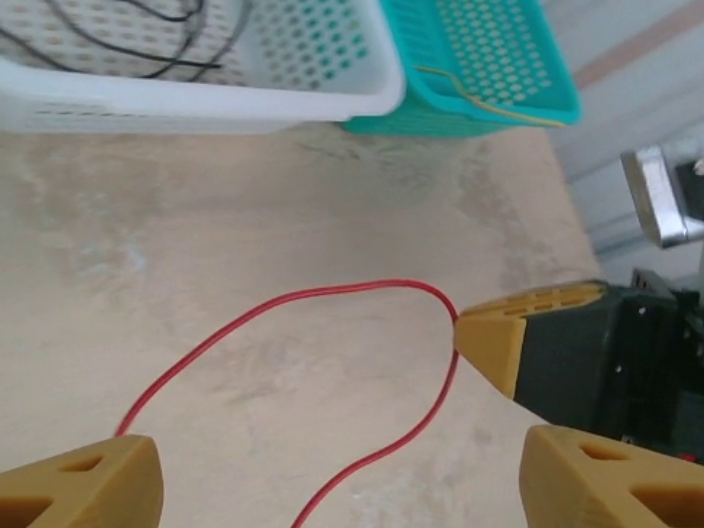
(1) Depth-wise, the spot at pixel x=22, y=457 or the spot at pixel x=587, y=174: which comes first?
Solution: The spot at pixel x=22, y=457.
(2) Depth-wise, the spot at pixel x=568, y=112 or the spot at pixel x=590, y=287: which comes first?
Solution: The spot at pixel x=590, y=287.
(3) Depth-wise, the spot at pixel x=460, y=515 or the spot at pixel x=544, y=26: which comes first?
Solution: The spot at pixel x=460, y=515.
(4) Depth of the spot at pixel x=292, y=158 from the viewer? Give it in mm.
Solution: 426mm.
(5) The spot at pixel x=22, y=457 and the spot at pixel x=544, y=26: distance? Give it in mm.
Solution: 560mm.
